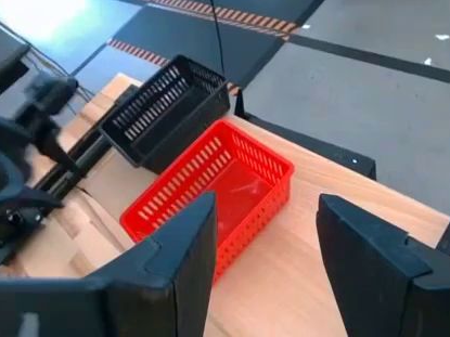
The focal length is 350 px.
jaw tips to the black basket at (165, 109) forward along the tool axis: 0.415 m
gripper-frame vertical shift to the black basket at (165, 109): 0.079 m down
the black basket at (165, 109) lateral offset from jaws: 0.123 m to the left
